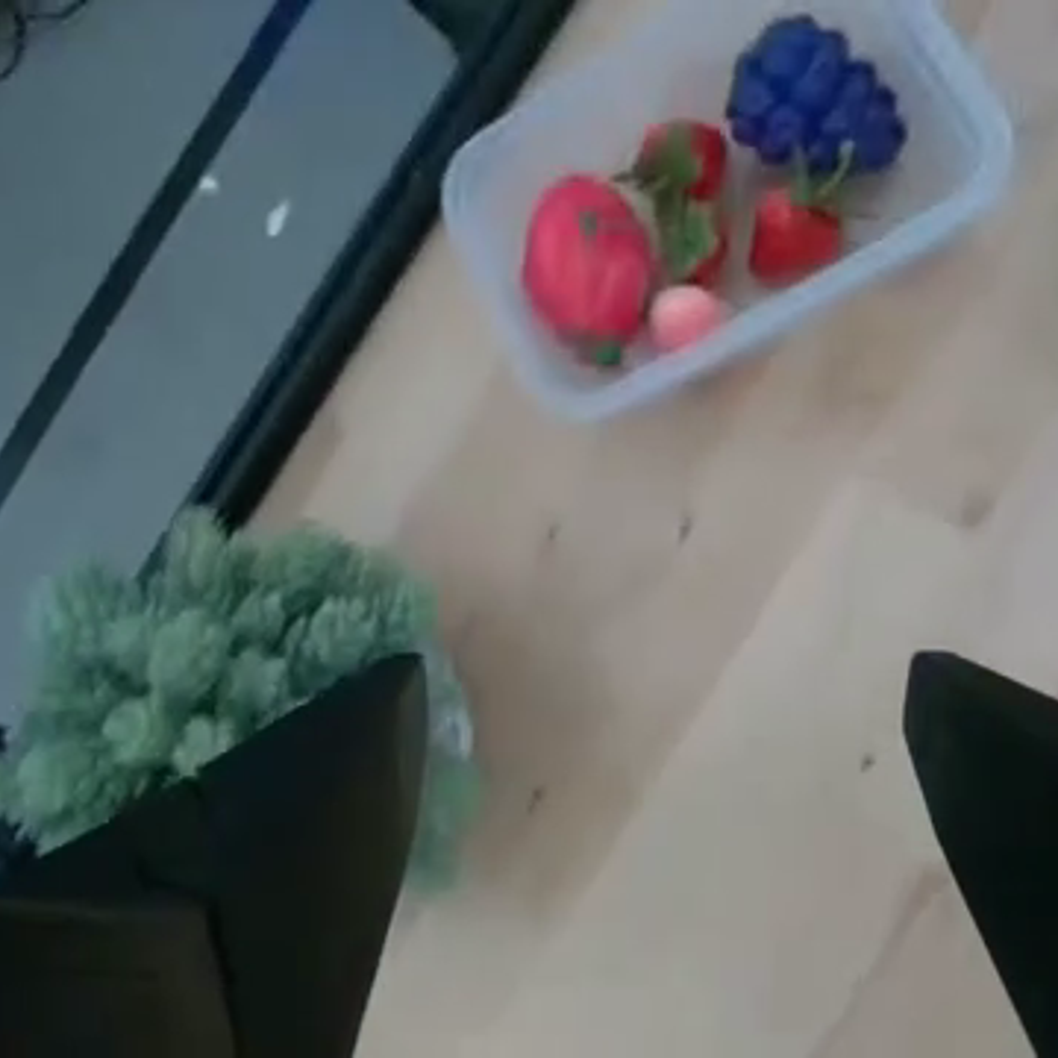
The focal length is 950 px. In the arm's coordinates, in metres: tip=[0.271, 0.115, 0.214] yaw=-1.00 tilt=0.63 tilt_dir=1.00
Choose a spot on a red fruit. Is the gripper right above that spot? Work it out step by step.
Red fruit: at (586, 263)
Spot straight below the gripper: (817, 729)
Gap right in the image ≈ -0.065 m
Gap up in the image ≈ 0.158 m
Image right, in the arm's axes = (cos(yaw), sin(yaw)) = (cos(-1.00), sin(-1.00)) = (0.540, -0.841)
Image up, in the arm's axes = (-sin(yaw), cos(yaw)) = (0.841, 0.540)
Move = gap right × image right + gap up × image up = -0.065 × (0.540, -0.841) + 0.158 × (0.841, 0.540) = (0.098, 0.140) m
Goal = tip + move = (0.271, 0.115) + (0.098, 0.140) = (0.369, 0.255) m
Distance to move = √(0.098² + 0.140²) = 0.171 m
Lined up (within 0.02 m)? 0.171 ≥ 0.02, so no
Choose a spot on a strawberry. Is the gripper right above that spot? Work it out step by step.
Strawberry: at (794, 233)
Spot straight below the gripper: (817, 729)
Gap right in the image ≈ 0.004 m
Gap up in the image ≈ 0.166 m
Image right, in the arm's axes = (cos(yaw), sin(yaw)) = (cos(-1.00), sin(-1.00)) = (0.540, -0.841)
Image up, in the arm's axes = (-sin(yaw), cos(yaw)) = (0.841, 0.540)
Move = gap right × image right + gap up × image up = 0.004 × (0.540, -0.841) + 0.166 × (0.841, 0.540) = (0.142, 0.086) m
Goal = tip + move = (0.271, 0.115) + (0.142, 0.086) = (0.413, 0.201) m
Distance to move = √(0.142² + 0.086²) = 0.166 m
Lined up (within 0.02 m)? 0.166 ≥ 0.02, so no
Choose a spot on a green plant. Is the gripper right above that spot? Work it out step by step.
Green plant: at (198, 674)
Spot straight below the gripper: (817, 729)
Gap right in the image ≈ -0.148 m
Gap up in the image ≈ 0.014 m
Image right, in the arm's axes = (cos(yaw), sin(yaw)) = (cos(-1.00), sin(-1.00)) = (0.540, -0.841)
Image up, in the arm's axes = (-sin(yaw), cos(yaw)) = (0.841, 0.540)
Move = gap right × image right + gap up × image up = -0.148 × (0.540, -0.841) + 0.014 × (0.841, 0.540) = (-0.068, 0.132) m
Goal = tip + move = (0.271, 0.115) + (-0.068, 0.132) = (0.203, 0.247) m
Distance to move = √((-0.068)² + 0.132²) = 0.148 m
Lined up (within 0.02 m)? 0.148 ≥ 0.02, so no
